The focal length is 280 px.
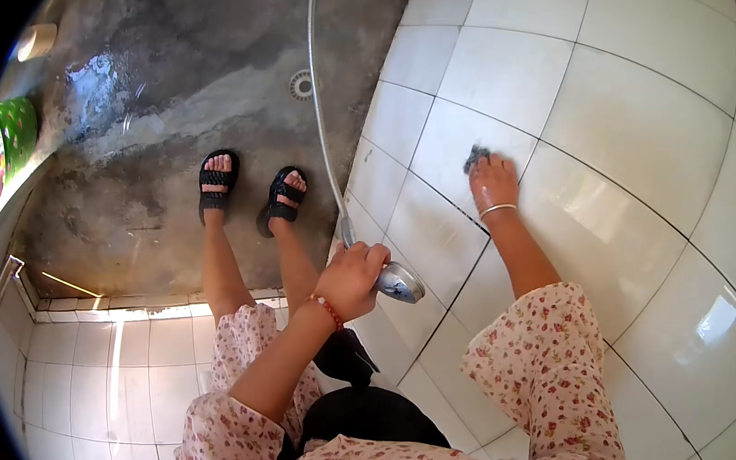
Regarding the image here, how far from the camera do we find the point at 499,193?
0.420 meters

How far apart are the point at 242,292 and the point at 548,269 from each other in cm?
62.0

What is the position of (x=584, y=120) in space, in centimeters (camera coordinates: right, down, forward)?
(32.8, -17.8, 31.9)

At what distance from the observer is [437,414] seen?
0.615 meters

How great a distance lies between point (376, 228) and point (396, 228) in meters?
0.109

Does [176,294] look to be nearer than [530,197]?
No

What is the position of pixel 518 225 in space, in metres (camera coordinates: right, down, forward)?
(0.230, -0.009, 0.392)

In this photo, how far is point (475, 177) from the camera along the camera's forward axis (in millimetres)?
442

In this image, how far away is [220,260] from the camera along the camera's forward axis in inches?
24.19

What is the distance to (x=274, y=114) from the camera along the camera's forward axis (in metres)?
0.794

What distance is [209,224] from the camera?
27.32 inches

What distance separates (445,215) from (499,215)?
179 mm

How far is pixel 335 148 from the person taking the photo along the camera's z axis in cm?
96.5

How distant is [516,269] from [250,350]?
437 millimetres

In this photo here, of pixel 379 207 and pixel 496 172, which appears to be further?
pixel 379 207

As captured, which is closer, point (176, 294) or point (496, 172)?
point (496, 172)

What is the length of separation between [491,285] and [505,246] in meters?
0.141

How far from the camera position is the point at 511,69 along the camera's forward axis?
0.424 metres

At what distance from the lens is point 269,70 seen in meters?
0.705

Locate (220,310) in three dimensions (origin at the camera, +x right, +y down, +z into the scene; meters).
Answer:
(-0.330, 0.171, 0.548)

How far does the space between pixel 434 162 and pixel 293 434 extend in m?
0.606

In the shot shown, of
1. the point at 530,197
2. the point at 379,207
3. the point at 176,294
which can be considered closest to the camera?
the point at 530,197

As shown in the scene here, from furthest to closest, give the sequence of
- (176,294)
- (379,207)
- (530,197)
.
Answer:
(176,294) > (379,207) > (530,197)
